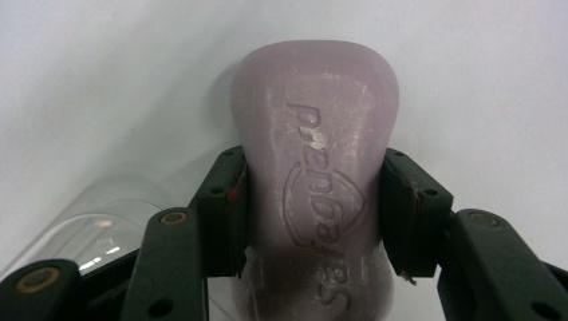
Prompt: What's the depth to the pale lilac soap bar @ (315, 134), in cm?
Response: 7.6 cm.

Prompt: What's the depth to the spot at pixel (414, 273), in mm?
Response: 75 mm.

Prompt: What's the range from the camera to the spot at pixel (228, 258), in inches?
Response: 2.9 in.

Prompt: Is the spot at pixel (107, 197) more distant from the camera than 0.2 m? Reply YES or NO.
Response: NO.

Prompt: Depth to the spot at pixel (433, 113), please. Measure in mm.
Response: 110 mm.

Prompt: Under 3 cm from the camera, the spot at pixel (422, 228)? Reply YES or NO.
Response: NO.

